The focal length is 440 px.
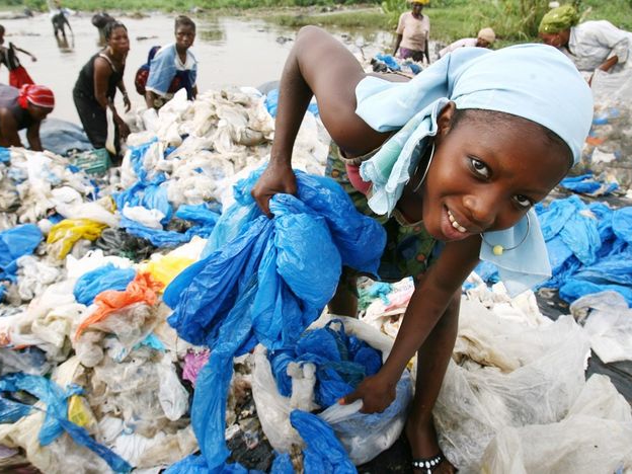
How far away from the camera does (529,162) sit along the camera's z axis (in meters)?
0.78

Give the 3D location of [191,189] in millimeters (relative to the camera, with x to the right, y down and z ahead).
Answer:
(-995, -378, 3499)

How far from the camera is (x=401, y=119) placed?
97 centimetres

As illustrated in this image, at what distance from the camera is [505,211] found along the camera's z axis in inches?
34.0

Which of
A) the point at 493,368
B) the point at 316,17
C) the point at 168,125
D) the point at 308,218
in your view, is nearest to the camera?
the point at 308,218

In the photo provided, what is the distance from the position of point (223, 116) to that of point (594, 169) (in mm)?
3683

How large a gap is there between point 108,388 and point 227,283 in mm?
1146

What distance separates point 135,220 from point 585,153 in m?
4.21

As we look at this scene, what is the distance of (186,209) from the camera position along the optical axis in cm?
330

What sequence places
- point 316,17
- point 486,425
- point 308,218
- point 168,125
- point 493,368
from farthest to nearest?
1. point 316,17
2. point 168,125
3. point 493,368
4. point 486,425
5. point 308,218

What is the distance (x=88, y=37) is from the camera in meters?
15.1

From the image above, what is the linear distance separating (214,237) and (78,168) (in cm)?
334

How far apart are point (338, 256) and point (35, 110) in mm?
4054

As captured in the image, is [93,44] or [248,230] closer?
[248,230]

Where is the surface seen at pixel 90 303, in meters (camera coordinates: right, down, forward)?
(-1.16, 0.34, 2.23)

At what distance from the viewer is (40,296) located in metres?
2.51

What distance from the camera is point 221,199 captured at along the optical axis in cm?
347

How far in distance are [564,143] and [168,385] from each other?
5.81ft

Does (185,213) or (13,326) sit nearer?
(13,326)

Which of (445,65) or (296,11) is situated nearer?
(445,65)

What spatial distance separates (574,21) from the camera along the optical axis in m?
4.57

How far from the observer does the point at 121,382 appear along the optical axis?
6.26 feet

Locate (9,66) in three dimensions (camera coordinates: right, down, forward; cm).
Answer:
(-365, -203, 516)
